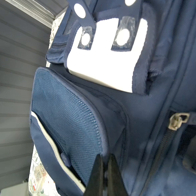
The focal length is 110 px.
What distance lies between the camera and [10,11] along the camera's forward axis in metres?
0.488

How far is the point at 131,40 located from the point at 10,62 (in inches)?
21.80

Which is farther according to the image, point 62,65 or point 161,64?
point 62,65

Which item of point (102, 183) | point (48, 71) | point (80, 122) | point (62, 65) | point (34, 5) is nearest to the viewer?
point (102, 183)

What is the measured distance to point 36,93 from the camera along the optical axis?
0.196m

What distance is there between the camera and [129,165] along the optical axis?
114 millimetres

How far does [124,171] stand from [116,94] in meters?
0.072

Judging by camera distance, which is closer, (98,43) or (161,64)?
(161,64)

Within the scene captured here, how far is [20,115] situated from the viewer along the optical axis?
0.519m

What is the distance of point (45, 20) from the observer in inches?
22.56

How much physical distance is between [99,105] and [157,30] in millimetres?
75

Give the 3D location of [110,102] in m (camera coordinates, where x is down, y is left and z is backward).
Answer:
(0.004, -0.013, -0.112)

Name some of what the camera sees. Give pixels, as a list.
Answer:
- mesh side pocket (69, 123)

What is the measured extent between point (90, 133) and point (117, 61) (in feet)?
0.222

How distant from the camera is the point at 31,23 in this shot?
21.35 inches

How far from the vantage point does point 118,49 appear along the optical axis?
10.7cm

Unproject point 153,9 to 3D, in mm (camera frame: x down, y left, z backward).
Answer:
(-68, -45, -88)

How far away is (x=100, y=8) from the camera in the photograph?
154mm
